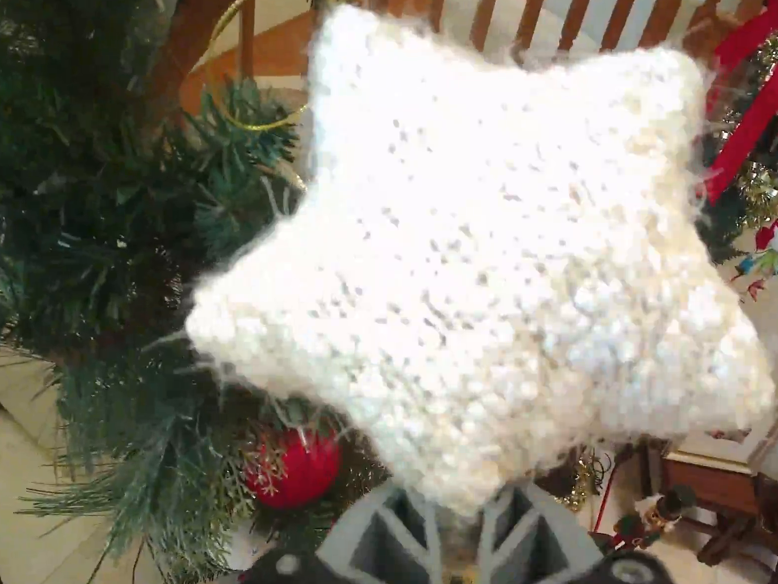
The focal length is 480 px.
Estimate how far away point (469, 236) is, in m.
0.074
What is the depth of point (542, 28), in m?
0.775
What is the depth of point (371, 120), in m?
0.079
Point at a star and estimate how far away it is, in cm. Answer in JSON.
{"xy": [483, 276], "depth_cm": 7.4}
